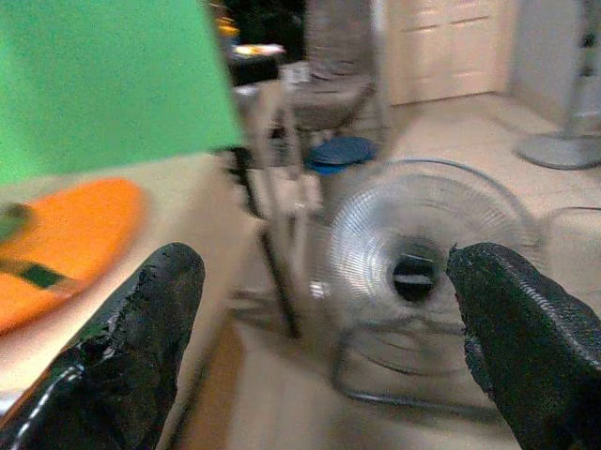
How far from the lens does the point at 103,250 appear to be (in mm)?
341

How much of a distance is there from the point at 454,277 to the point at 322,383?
914mm

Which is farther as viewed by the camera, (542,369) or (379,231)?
(379,231)

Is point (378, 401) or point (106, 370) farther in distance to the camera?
point (378, 401)

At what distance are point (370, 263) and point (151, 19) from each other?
21.80 inches

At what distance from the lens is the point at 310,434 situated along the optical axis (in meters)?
0.842

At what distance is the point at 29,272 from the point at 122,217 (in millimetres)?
93

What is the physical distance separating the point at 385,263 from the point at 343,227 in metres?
0.111

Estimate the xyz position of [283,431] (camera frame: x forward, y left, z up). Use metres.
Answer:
(0.853, 0.040, -0.475)

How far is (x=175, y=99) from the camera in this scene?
0.493 m

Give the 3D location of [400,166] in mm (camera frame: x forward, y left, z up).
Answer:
(754, -197, 108)

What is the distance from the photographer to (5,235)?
386 millimetres

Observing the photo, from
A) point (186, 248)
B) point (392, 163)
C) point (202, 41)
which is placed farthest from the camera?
point (392, 163)

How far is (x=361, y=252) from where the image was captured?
2.511 feet

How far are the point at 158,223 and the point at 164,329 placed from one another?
1.120 ft

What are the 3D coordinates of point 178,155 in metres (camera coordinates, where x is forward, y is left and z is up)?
(0.536, 0.172, 0.093)

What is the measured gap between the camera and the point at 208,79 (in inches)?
18.67

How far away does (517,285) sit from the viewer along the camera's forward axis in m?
0.073

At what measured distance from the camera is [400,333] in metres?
0.986

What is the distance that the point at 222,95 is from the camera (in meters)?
0.484

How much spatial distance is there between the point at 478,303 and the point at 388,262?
2.265ft

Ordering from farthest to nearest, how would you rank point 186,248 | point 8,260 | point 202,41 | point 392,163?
point 392,163, point 202,41, point 8,260, point 186,248

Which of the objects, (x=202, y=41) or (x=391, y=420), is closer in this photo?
(x=202, y=41)
